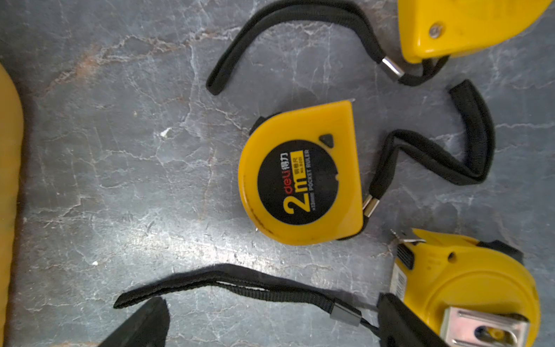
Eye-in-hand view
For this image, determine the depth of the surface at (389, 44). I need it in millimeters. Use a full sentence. The camera is separated from the surface at (389, 44) by 120 millimeters.
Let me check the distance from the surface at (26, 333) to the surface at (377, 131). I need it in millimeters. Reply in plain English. Straight-line distance, the surface at (26, 333) to the surface at (377, 131): 267 millimeters.
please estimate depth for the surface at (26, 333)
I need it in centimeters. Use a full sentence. In camera coordinates, the surface at (26, 333) has a depth of 16.0 centimeters.
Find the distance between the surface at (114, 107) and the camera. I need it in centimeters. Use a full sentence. The surface at (114, 107) sits 13.3 centimeters from the camera.
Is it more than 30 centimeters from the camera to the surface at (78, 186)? No.
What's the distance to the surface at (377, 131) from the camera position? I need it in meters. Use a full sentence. The z-distance from the camera to the surface at (377, 131) is 0.125 meters.
